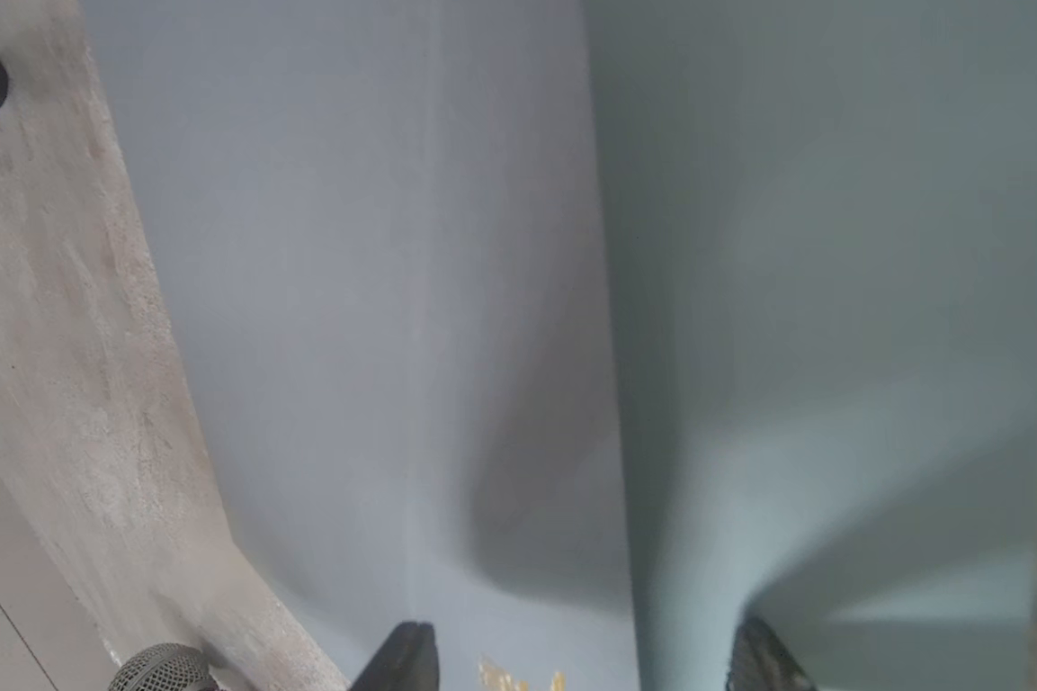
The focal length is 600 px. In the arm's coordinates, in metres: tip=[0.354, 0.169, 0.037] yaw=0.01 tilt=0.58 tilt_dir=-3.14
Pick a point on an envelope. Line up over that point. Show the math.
Envelope: pixel (318, 198)
Spot straight below the gripper: (642, 552)
Gap right in the picture ≈ -0.057 m
Gap up in the picture ≈ 0.056 m
Picture right, in the arm's axes = (cos(yaw), sin(yaw)) = (cos(0.01), sin(0.01)) = (1.000, 0.010)
Picture up, in the arm's axes = (-sin(yaw), cos(yaw)) = (-0.010, 1.000)
Move = gap right × picture right + gap up × picture up = -0.057 × (1.000, 0.010) + 0.056 × (-0.010, 1.000) = (-0.058, 0.055) m
Target = tip + move = (0.354, 0.169) + (-0.058, 0.055) = (0.296, 0.224) m
Distance to move = √((-0.058)² + 0.055²) = 0.080 m
Lined up already (within 0.02 m)? 0.080 ≥ 0.02, so no
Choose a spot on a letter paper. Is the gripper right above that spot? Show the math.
Letter paper: pixel (843, 198)
Spot straight below the gripper: (642, 552)
Gap right in the picture ≈ 0.023 m
Gap up in the picture ≈ 0.067 m
Picture right, in the arm's axes = (cos(yaw), sin(yaw)) = (cos(0.01), sin(0.01)) = (1.000, 0.010)
Picture up, in the arm's axes = (-sin(yaw), cos(yaw)) = (-0.010, 1.000)
Move = gap right × picture right + gap up × picture up = 0.023 × (1.000, 0.010) + 0.067 × (-0.010, 1.000) = (0.022, 0.067) m
Target = tip + move = (0.354, 0.169) + (0.022, 0.067) = (0.376, 0.236) m
Distance to move = √(0.022² + 0.067²) = 0.071 m
Lined up (within 0.02 m)? 0.071 ≥ 0.02, so no
